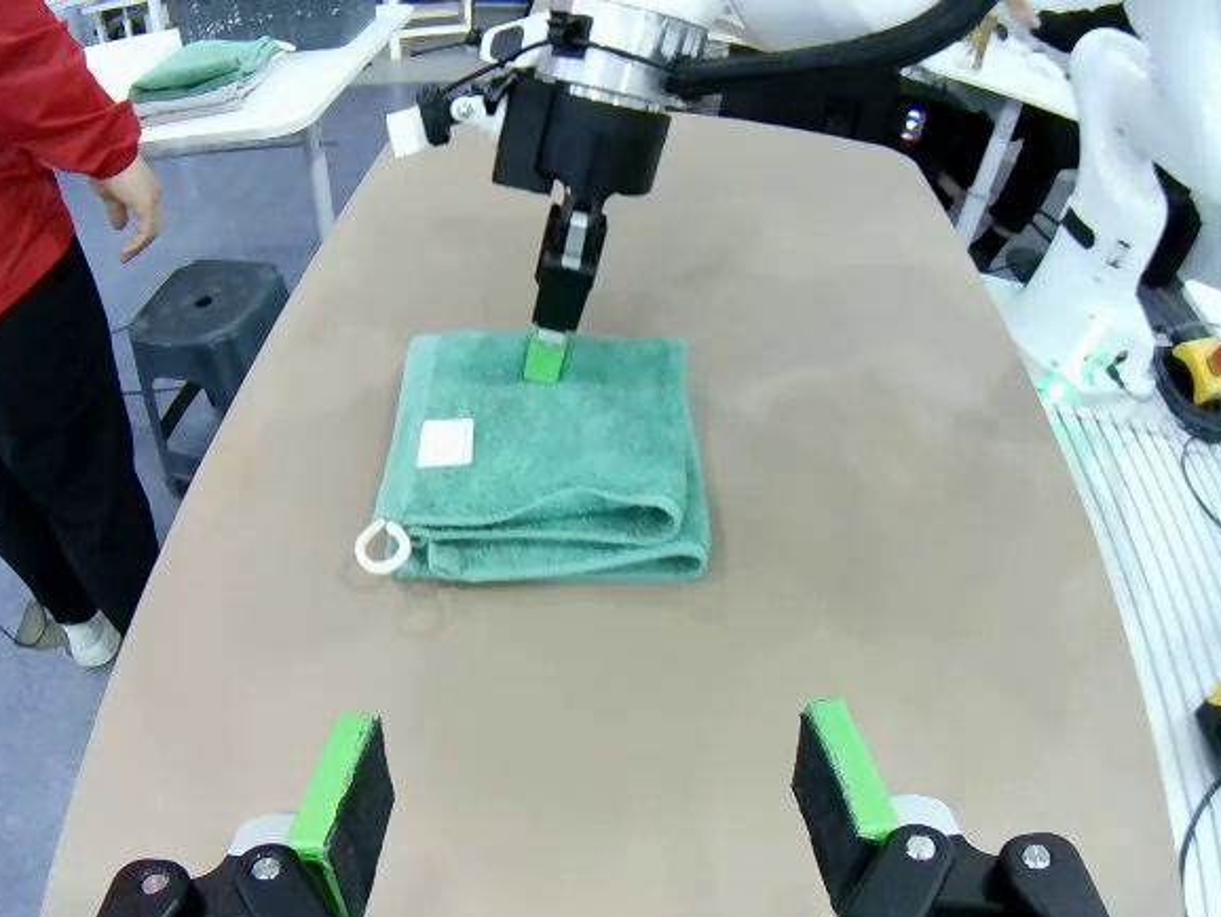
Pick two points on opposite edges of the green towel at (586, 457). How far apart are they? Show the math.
Real size: about 17.5 cm
Opposite edges: (389, 457), (698, 457)
Size in the image = 698 - 389 = 309 px
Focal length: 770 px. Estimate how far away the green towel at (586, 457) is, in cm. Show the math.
Depth = focal length * real size / size in the image = 770 * 17.5 / 309 = 43.6 cm
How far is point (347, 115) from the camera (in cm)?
286.0
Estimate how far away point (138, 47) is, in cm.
106.8
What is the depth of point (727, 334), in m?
0.548
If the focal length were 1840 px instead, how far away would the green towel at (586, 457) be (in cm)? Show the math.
Depth = focal length * real size / size in the image = 1840 * 17.5 / 309 = 104.2 cm
